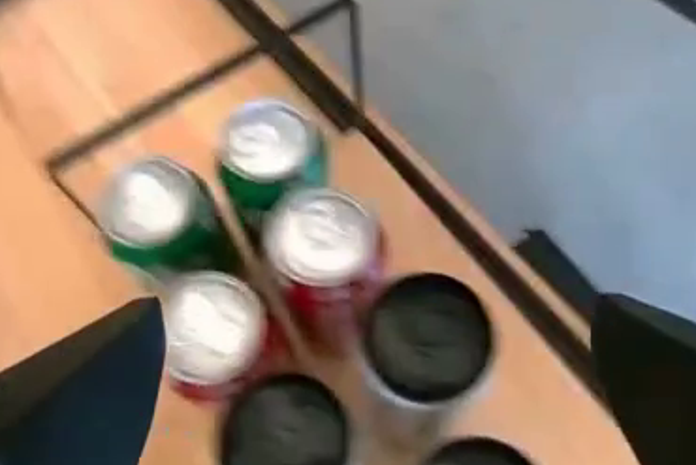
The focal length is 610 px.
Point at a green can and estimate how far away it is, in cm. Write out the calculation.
Location: (158, 215)
Edge pixels: (109, 247), (216, 204)
Size in the image = sqrt((216 - 109)^2 + (247 - 204)^2) = 115 px
Real size: about 6.0 cm
Distance = focal length * real size / size in the image = 610 * 6.0 / 115 = 31.8 cm
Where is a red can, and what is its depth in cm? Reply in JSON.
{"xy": [226, 339], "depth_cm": 28.5}
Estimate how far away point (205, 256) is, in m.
0.338
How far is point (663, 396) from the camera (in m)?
0.088
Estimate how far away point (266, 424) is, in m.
0.235
